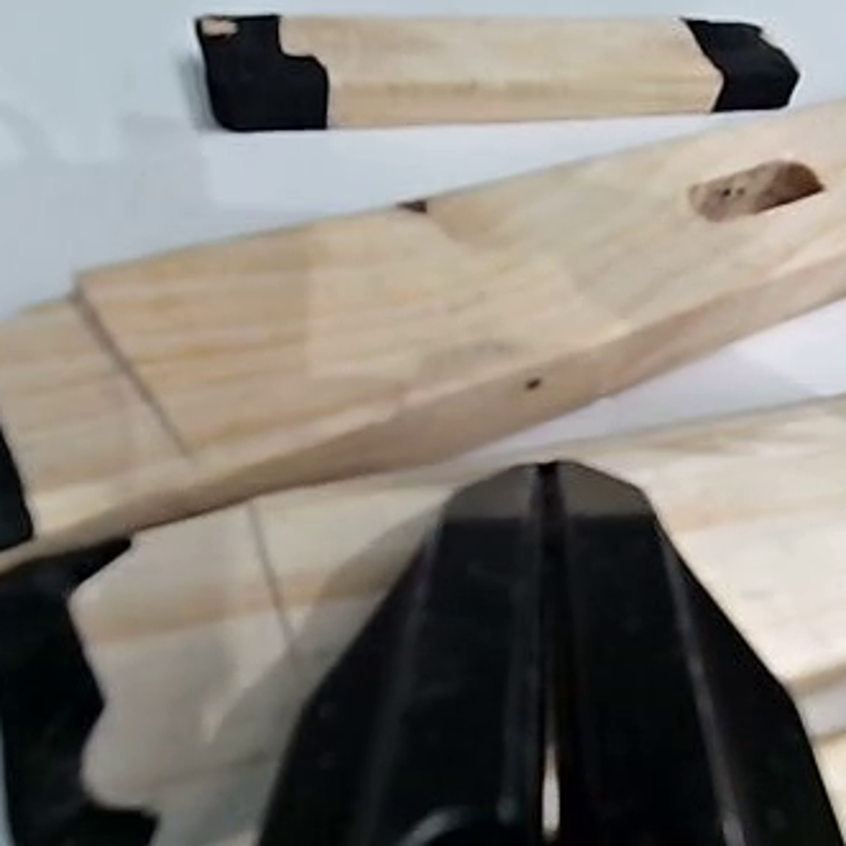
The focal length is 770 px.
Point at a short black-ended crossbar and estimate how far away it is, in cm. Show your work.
Location: (486, 65)
Endpoints: (203, 74), (798, 74)
Size in the image = 798 − 203 = 595 px
Physical size ≈ 13.7 cm
Depth = focal length × physical size ÷ size in the image = 770 × 13.7 ÷ 595 = 17.7 cm
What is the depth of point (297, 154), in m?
0.15
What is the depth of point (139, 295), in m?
0.10
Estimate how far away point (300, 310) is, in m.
0.11
